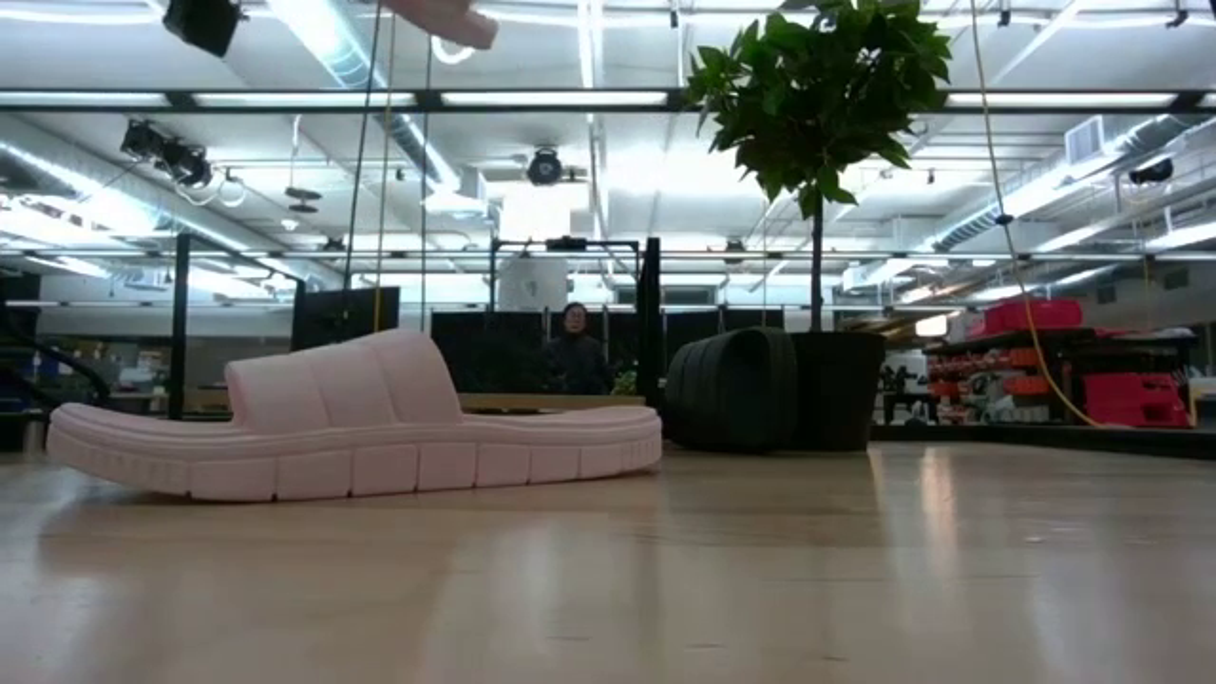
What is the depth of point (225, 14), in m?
0.369
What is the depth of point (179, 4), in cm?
35.9
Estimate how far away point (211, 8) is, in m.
0.363
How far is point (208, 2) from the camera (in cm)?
36.0
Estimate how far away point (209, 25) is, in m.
0.366
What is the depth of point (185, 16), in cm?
36.0
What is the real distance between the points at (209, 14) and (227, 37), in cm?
1.4
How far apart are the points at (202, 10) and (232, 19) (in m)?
0.016
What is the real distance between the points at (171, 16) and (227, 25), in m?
0.028
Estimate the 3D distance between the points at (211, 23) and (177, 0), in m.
0.021
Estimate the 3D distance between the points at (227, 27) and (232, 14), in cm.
0.9
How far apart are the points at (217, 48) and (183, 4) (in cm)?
2.6
